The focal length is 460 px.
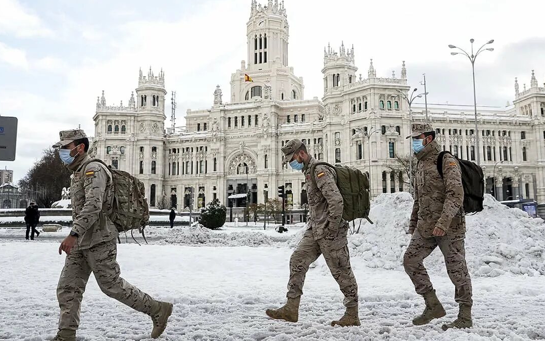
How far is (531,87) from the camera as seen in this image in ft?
245

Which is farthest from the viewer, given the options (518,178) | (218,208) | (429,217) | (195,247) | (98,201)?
(518,178)

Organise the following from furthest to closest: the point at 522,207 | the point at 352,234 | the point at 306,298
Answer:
1. the point at 522,207
2. the point at 352,234
3. the point at 306,298

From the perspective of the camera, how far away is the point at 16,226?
35.4 m

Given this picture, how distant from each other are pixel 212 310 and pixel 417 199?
3.41 m

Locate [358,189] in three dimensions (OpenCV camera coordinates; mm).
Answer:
(1109, 246, 5830)

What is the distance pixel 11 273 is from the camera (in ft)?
33.9

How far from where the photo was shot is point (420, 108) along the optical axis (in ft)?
245

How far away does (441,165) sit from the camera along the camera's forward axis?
5.66m

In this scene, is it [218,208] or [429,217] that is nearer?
[429,217]

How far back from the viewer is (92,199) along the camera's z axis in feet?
15.5

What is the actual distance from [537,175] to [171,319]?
7844 cm

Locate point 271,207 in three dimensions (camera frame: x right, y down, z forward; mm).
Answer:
(-47, 4228, 52378)

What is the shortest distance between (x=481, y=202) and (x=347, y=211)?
1.78 meters

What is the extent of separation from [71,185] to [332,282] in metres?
5.95

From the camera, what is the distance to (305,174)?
237 inches

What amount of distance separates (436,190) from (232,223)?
4389cm

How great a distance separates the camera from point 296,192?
73.3 metres

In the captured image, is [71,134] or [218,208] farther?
[218,208]

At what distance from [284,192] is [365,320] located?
2696cm

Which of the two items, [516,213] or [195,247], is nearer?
[516,213]

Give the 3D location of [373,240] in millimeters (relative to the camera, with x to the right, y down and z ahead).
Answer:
(2712, 1893, 12248)

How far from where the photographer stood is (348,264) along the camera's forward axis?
18.6ft
